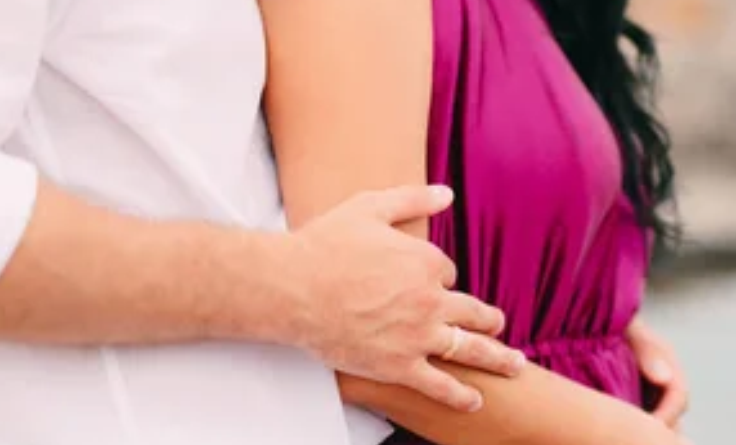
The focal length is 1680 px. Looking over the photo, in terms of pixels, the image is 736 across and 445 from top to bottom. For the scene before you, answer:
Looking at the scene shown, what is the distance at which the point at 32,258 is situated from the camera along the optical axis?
36.6 inches

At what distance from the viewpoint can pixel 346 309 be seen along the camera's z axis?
1.01 metres

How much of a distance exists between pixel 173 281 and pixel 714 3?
16.7 ft

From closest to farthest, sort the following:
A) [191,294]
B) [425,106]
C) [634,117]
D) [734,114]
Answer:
1. [191,294]
2. [425,106]
3. [634,117]
4. [734,114]

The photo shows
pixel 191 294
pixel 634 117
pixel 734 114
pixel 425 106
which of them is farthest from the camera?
pixel 734 114

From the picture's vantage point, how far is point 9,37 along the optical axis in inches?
36.2

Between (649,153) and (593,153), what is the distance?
0.29 m

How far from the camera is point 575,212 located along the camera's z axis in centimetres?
123

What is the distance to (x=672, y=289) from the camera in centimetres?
561

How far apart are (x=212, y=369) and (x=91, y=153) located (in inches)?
5.9

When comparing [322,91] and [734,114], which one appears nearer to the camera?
[322,91]

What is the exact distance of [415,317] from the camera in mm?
1043

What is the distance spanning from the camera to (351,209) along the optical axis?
104 cm

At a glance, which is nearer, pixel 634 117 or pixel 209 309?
pixel 209 309

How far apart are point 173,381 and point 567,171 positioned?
35cm

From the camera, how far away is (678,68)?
5.71 metres

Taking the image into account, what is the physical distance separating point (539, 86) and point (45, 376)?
432 mm

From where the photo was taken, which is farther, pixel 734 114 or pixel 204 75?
pixel 734 114

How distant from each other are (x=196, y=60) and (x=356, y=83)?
12 centimetres

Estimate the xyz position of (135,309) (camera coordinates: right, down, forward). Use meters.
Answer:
(-0.13, 0.05, 0.96)

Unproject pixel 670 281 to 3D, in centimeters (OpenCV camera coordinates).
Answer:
(102, 20, 562)

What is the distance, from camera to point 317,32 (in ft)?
3.64

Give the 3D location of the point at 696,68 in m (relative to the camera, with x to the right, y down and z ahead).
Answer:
(1.13, -0.53, 5.73)
